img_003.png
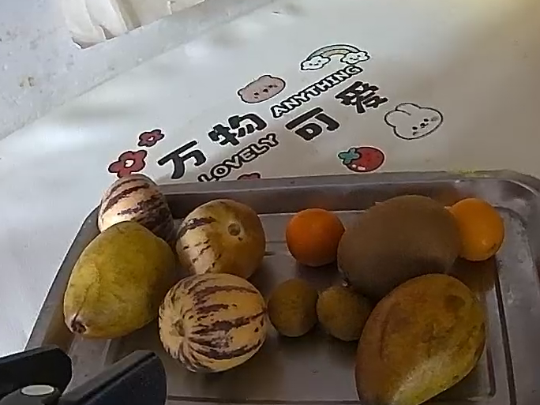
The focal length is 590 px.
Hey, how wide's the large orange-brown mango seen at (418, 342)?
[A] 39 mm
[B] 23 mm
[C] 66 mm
[C] 66 mm
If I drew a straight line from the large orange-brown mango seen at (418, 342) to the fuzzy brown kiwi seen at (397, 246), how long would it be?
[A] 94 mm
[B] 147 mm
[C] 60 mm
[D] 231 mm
[C] 60 mm
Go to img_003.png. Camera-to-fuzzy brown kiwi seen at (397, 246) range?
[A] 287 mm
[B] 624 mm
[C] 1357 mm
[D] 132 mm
[A] 287 mm
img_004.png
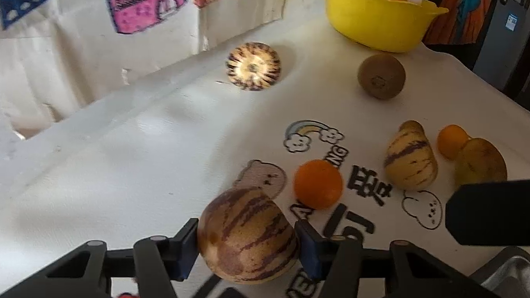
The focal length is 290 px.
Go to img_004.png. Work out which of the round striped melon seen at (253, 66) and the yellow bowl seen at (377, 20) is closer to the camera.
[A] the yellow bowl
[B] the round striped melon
[B] the round striped melon
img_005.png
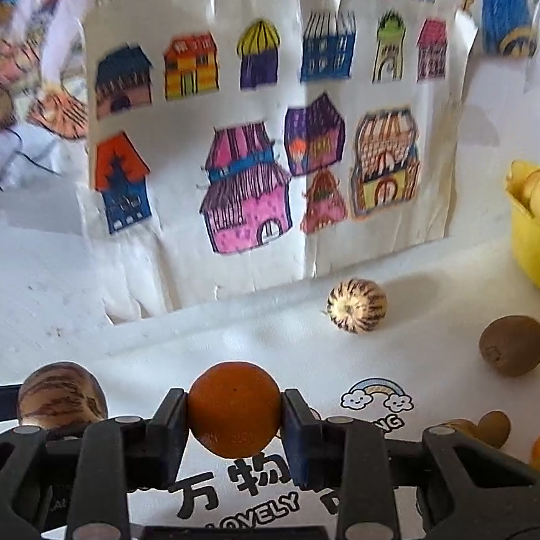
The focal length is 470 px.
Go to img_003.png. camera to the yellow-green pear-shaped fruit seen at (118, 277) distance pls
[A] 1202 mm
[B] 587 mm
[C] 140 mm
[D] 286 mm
[D] 286 mm
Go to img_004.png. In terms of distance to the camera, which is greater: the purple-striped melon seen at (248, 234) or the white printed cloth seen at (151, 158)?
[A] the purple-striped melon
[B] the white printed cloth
[B] the white printed cloth
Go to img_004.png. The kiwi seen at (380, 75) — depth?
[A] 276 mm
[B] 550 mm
[A] 276 mm
